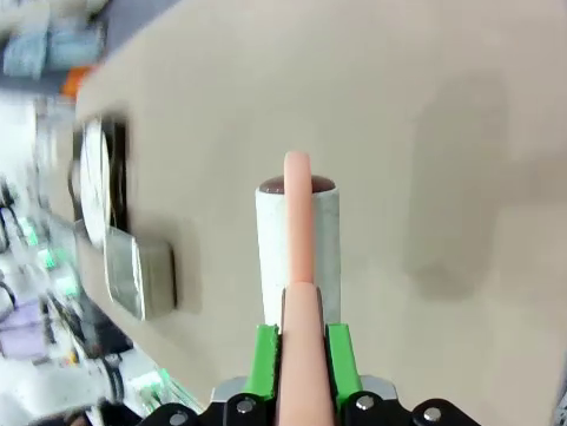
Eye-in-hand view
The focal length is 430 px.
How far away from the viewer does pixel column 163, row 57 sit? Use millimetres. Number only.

604

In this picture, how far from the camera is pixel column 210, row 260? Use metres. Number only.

0.520

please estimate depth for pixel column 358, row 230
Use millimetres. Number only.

336

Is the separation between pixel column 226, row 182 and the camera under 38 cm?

no

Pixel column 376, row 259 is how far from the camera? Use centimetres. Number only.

32.4

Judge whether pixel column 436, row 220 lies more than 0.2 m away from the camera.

yes

